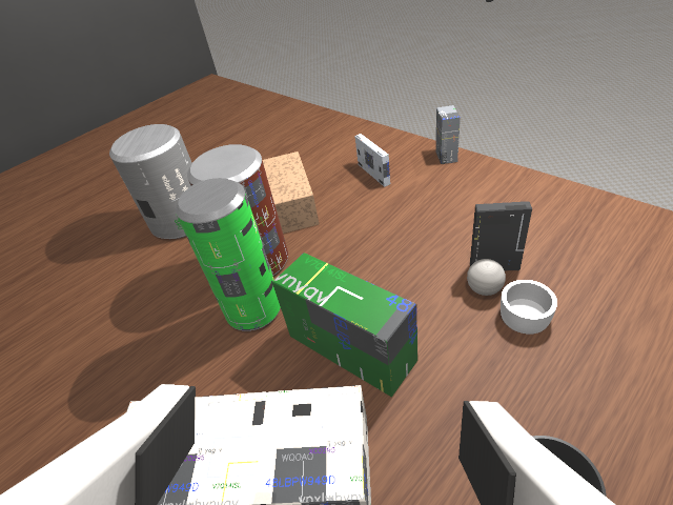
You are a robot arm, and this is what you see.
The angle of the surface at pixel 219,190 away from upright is 90°.
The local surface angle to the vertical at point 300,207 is 0°.
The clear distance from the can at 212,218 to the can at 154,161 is 12 cm.
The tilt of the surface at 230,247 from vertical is 0°.
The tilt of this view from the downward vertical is 47°.
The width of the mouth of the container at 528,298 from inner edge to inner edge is 3 cm.
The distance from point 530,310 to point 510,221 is 8 cm.
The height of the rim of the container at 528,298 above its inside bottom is 2 cm.
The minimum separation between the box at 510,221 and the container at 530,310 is 3 cm.
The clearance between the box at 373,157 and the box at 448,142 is 7 cm.
